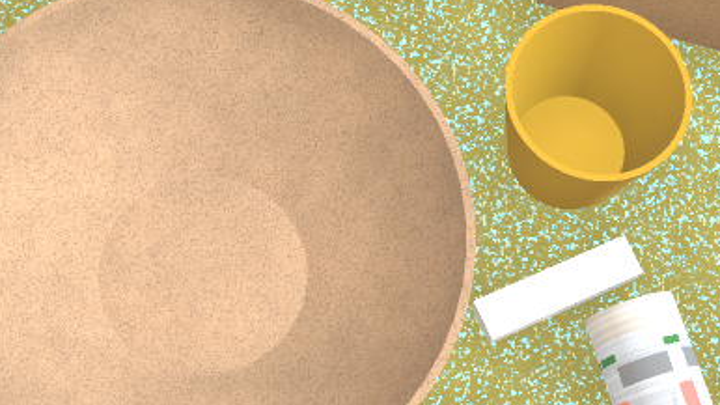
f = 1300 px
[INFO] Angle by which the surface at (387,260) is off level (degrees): 38°
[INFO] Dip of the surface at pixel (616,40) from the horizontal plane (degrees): 81°
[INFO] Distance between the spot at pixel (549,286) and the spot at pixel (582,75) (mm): 111 millimetres
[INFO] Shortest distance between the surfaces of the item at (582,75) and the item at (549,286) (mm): 21 millimetres
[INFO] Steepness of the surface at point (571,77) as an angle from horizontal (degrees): 81°
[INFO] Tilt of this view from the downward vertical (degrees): 19°
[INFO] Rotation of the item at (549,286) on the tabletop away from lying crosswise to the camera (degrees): 24°
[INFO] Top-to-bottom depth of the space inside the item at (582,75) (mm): 74 millimetres
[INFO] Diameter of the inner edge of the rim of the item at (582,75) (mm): 82 millimetres
